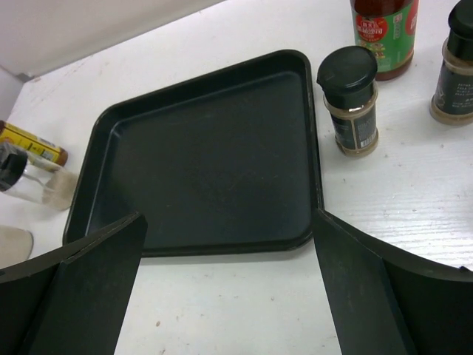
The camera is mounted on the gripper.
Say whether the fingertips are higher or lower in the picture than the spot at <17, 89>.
lower

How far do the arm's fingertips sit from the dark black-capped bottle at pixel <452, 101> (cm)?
21.8

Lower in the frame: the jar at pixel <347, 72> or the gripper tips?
the gripper tips

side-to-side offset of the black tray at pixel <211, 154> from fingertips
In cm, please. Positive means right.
-2.7

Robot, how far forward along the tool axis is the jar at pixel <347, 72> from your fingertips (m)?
0.106

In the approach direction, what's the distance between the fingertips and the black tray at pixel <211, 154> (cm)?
17.7

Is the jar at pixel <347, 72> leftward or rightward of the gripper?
right

